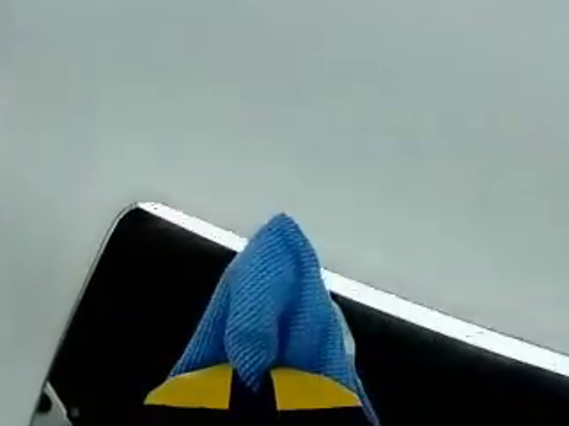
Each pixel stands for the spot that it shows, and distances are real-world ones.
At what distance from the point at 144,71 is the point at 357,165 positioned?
0.398 feet

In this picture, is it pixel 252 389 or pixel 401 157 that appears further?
pixel 401 157

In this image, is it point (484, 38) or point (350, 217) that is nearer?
point (350, 217)

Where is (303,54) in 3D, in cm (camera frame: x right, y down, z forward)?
(1.2, -8.1, 17.8)

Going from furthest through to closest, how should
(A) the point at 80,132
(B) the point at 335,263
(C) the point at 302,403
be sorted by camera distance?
(A) the point at 80,132 → (B) the point at 335,263 → (C) the point at 302,403

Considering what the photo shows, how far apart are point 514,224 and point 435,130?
58 millimetres

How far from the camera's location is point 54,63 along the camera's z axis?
0.616 ft

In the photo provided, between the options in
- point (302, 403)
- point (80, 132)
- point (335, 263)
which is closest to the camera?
point (302, 403)

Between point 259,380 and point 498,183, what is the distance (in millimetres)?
136

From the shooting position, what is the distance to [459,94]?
170 millimetres

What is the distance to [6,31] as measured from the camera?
0.205m

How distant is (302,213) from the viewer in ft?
0.502

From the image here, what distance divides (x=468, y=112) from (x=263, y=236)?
0.126m

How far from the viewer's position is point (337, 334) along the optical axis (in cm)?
11.0

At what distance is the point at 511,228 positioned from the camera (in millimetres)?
149

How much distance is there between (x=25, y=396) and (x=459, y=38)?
298 mm

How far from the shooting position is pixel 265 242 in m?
0.113

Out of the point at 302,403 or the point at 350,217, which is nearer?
the point at 302,403

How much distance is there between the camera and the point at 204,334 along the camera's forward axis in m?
0.107

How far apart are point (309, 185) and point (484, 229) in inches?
3.22

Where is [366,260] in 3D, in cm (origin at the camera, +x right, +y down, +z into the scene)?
(3.3, 1.9, 14.6)

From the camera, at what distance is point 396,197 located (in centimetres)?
15.4

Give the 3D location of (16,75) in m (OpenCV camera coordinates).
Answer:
(-0.175, -0.092, 0.188)
